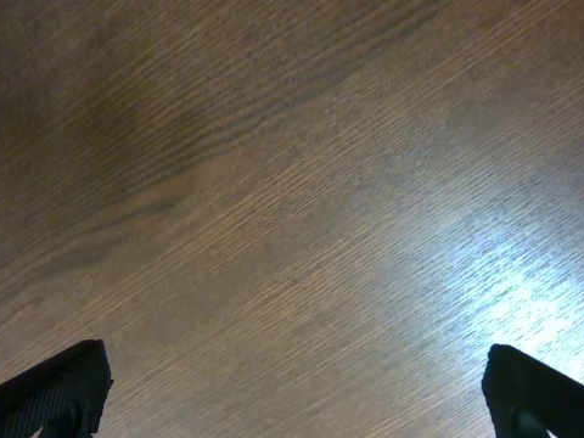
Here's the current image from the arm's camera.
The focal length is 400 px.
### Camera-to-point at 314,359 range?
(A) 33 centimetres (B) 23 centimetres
B

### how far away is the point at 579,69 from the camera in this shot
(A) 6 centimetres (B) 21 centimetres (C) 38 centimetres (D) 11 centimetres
B

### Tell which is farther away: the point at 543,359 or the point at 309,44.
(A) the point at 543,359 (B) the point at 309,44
A

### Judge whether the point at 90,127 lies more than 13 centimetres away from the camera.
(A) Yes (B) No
A

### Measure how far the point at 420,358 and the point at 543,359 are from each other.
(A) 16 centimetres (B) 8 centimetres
B

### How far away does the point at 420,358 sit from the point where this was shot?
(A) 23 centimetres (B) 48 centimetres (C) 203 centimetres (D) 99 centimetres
A

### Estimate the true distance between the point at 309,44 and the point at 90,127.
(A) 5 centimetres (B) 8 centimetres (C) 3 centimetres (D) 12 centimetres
D

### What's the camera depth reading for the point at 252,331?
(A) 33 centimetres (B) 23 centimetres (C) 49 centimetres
B

